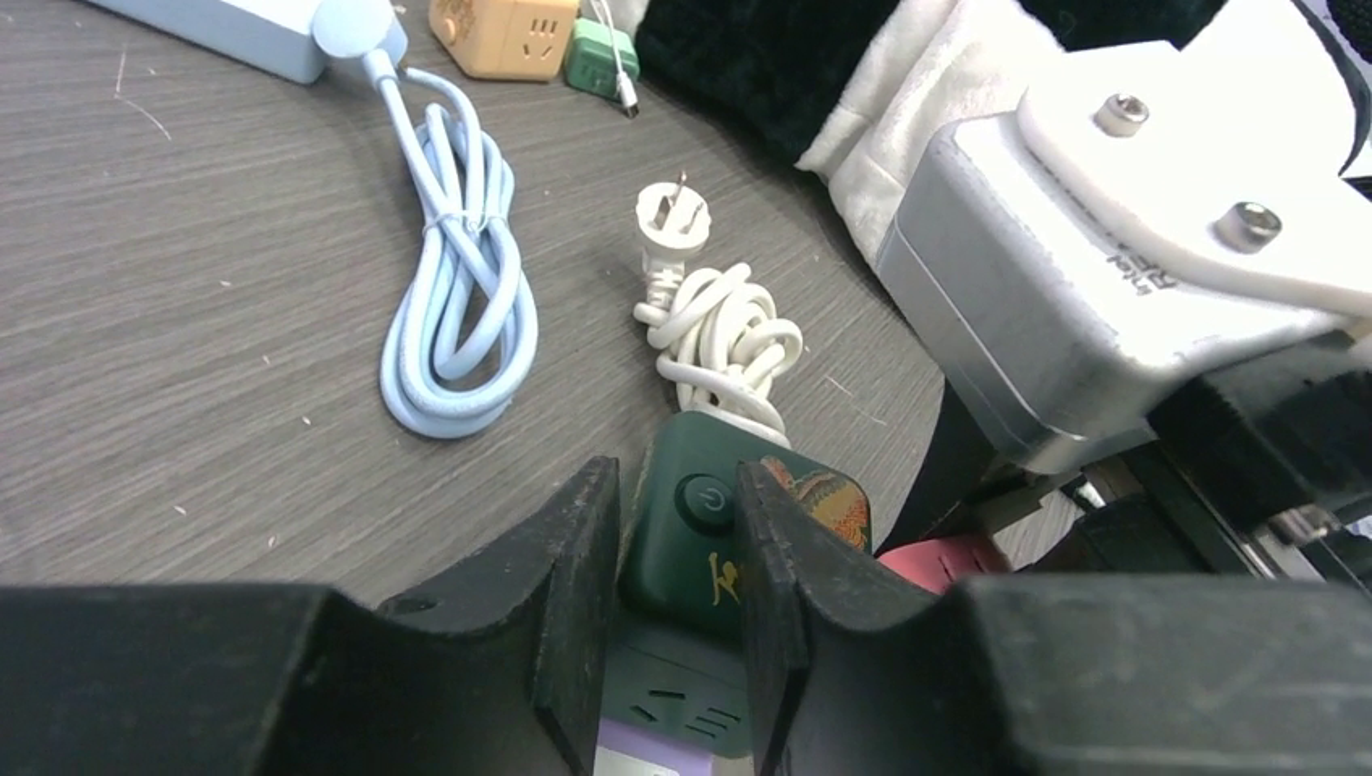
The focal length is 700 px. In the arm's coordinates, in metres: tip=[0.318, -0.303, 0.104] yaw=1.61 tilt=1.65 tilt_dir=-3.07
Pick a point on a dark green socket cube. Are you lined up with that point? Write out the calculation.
Dark green socket cube: pixel (704, 526)
Where the gripper would land if lowered straight down: (673, 475)
Gap right in the picture ≈ 0.005 m
Gap up in the picture ≈ -0.013 m
Picture right, in the arm's axes = (cos(yaw), sin(yaw)) = (cos(1.61), sin(1.61)) = (-0.039, 0.999)
Picture up, in the arm's axes = (-sin(yaw), cos(yaw)) = (-0.999, -0.039)
Move = gap right × picture right + gap up × picture up = 0.005 × (-0.039, 0.999) + (-0.013) × (-0.999, -0.039) = (0.013, 0.006) m
Target = tip + move = (0.318, -0.303) + (0.013, 0.006) = (0.331, -0.297) m
Length of the move = √(0.013² + 0.006²) = 0.014 m
Lined up (within 0.02 m)? 0.014 < 0.02, so yes
